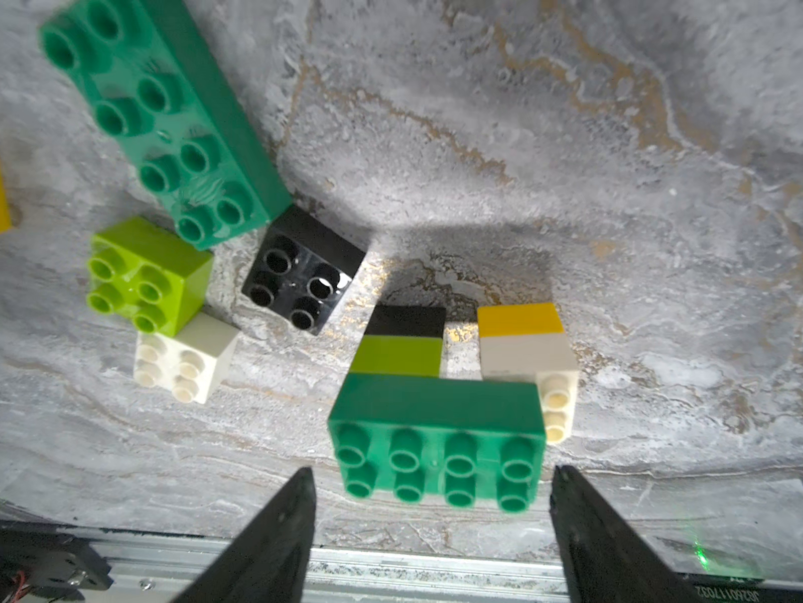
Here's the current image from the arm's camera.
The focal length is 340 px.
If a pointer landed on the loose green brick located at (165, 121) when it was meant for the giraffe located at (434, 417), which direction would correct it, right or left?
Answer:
right
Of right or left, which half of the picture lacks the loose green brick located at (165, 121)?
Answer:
right
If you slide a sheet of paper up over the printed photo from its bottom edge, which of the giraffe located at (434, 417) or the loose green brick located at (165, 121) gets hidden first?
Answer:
the giraffe
